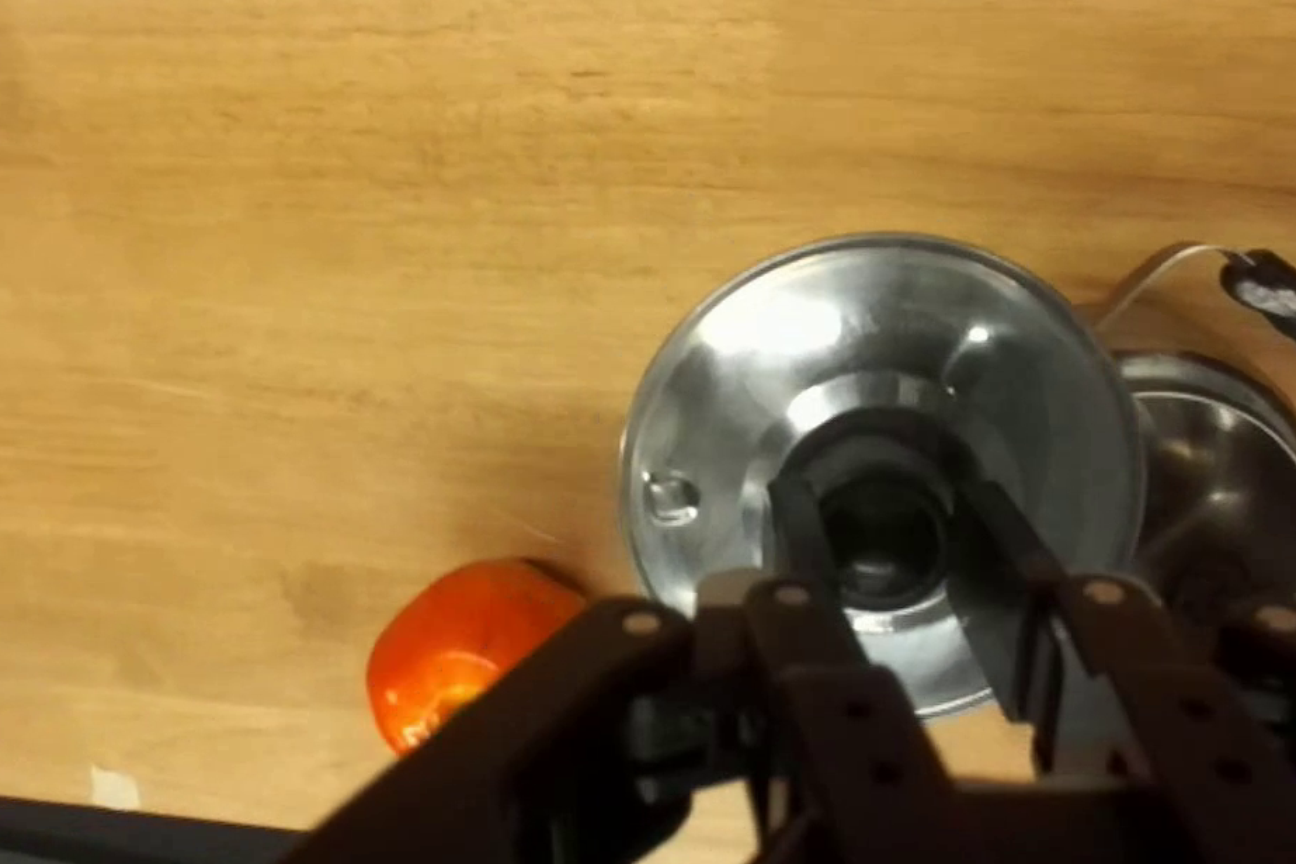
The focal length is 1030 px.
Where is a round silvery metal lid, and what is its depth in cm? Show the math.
Location: (876, 321)
Edges: (622, 440), (1121, 387)
Apparent size = √((1121 − 622)² + (440 − 387)²) = 502 px
Actual size ≈ 9.1 cm
Distance = focal length × actual size ÷ apparent size = 1030 × 9.1 ÷ 502 = 18.7 cm
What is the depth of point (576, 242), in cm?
35.0
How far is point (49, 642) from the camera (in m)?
0.454
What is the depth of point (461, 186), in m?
0.347
